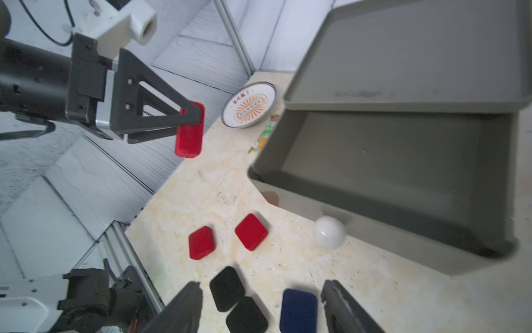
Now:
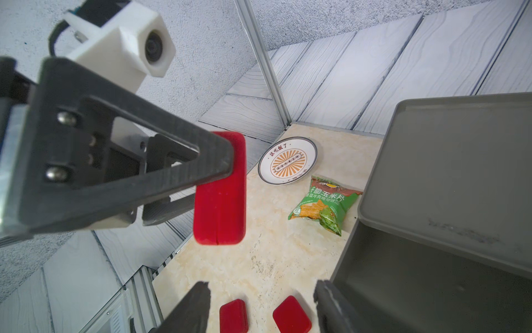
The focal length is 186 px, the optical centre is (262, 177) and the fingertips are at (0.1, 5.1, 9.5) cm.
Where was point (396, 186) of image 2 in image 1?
[318, 76]
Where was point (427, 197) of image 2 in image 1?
[339, 77]
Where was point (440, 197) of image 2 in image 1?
[348, 75]
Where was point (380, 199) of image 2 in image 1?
[305, 89]
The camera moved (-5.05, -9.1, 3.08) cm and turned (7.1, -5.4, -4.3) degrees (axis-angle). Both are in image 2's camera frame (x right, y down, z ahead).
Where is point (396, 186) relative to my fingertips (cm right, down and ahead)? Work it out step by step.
Match in image 1: (318, 76)
Lens distortion: small, but non-square pixels can throw off triangulation
Depth by eye ≈ 20.4 cm
Right of the camera = (x − centre x) × depth / focal length = (396 − 262) × 20.4 / 186 = 14.7 cm
Down from the camera = (y − centre y) × depth / focal length = (186 − 177) × 20.4 / 186 = 1.0 cm
From the fingertips = (right, down, depth) − fingertips = (14.7, 1.0, 20.4) − (0.1, 5.1, 9.5) = (14.6, -4.1, 10.9) cm
Between the fingers? no
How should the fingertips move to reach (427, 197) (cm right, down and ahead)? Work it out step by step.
Match in image 1: (339, 77)
Lens distortion: small, but non-square pixels can throw off triangulation
Depth by eye ≈ 18.5 cm
Right of the camera ≈ 16.4 cm
Down from the camera ≈ 1.8 cm
From the fingertips = (right, down, depth) − fingertips = (16.4, 1.8, 18.5) − (0.1, 5.1, 9.5) = (16.3, -3.3, 9.0) cm
Between the fingers? no
